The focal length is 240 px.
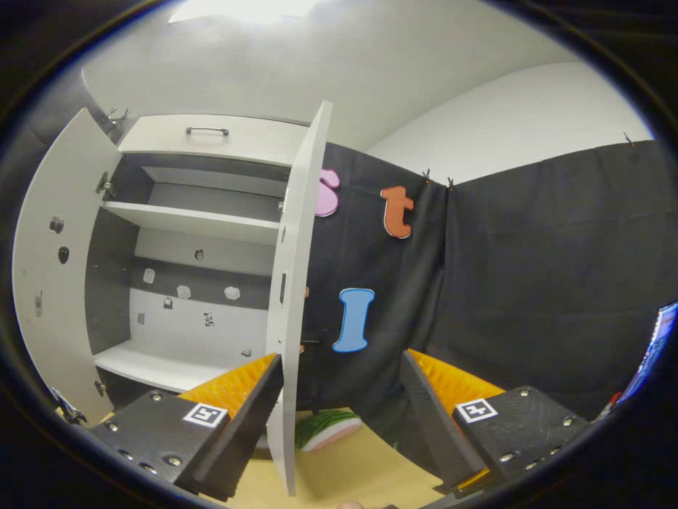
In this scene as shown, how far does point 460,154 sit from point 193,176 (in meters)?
1.345

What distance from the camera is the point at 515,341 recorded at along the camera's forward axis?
63.6cm

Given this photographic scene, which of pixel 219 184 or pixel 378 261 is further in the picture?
pixel 378 261

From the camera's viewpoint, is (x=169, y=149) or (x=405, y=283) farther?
(x=405, y=283)

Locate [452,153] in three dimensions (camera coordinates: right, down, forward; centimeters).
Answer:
(69.5, -70.7, 118.1)

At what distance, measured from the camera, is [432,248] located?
3.221ft

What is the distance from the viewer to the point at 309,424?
1.984ft

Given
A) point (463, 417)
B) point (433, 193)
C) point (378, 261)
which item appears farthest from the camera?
point (433, 193)

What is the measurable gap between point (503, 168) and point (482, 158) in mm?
162

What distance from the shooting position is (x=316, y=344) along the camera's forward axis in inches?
31.05

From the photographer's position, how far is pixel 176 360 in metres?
0.496

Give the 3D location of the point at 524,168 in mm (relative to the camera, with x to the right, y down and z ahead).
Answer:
(829, -441, 728)

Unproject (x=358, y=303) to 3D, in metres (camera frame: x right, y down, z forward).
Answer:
(0.075, 0.210, 0.857)

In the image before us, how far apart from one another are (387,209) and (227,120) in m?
0.701

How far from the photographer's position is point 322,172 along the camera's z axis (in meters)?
0.845

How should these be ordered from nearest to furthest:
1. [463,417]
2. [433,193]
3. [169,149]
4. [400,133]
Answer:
[463,417]
[169,149]
[433,193]
[400,133]

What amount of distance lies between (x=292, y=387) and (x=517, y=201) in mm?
1056

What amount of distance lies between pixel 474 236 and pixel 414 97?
1.375m

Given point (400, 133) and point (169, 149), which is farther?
point (400, 133)

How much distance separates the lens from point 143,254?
52.1 cm

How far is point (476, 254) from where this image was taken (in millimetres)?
879

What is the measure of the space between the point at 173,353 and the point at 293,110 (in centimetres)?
204.5

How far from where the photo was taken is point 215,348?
0.563 meters
